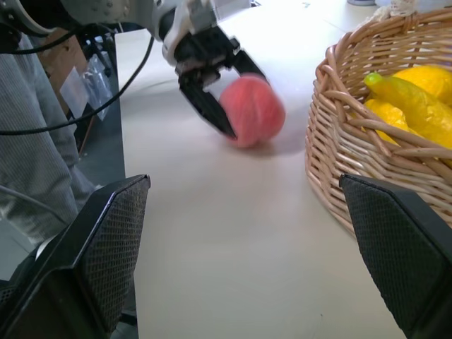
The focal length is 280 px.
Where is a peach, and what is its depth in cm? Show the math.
Pixel: (253, 110)
Endpoints: (241, 76), (266, 140)
Apparent span = sqrt((266 - 241)**2 + (140 - 76)**2) = 69 px
Real span ~ 6.3 cm
Distance from the camera = focal length * real span / apparent span = 280 * 6.3 / 69 = 25.6 cm
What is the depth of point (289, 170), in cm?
25.9
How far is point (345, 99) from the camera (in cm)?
16.7
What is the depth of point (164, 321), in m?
0.180
